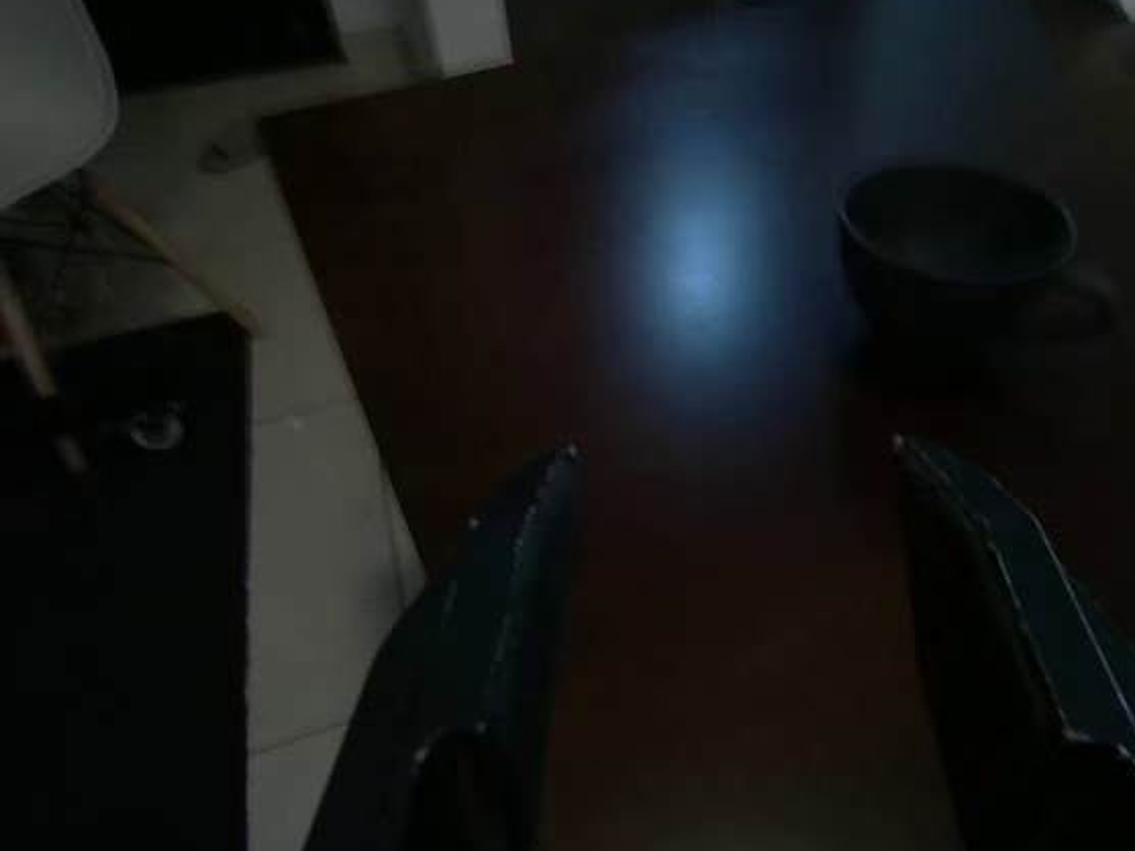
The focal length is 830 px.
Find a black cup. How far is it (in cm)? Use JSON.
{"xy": [954, 254], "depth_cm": 39.6}
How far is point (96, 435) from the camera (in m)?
1.122
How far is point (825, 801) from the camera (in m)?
0.243
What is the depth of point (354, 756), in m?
0.066
